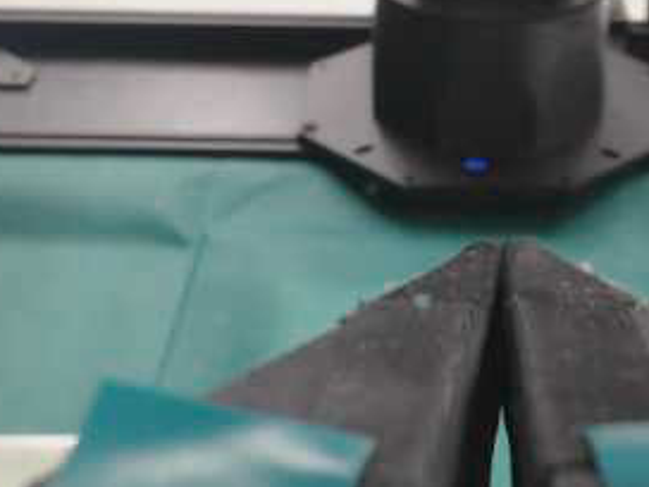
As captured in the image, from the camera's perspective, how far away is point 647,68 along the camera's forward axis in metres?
0.87

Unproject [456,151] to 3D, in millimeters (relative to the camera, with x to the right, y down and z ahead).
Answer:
(69, -48, 790)

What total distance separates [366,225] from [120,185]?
134mm

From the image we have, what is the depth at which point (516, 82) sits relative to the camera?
2.534 ft

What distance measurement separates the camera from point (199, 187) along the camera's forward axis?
2.616 feet

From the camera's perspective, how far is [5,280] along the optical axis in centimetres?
73.7

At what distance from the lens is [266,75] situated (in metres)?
0.93

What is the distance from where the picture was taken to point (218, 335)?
0.69 m

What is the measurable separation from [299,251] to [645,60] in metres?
0.31

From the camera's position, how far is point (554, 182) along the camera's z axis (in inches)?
29.97

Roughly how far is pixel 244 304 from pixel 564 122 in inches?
8.09

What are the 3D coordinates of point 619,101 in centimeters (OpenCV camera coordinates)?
(16.4, -7.9, 83.8)

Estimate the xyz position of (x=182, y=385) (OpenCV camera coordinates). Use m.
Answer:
(-0.060, 0.060, 0.657)

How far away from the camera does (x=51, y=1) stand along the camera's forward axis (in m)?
2.88

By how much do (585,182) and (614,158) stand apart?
0.03 metres

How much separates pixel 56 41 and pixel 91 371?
36.0 centimetres

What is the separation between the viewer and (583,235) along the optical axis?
749 mm
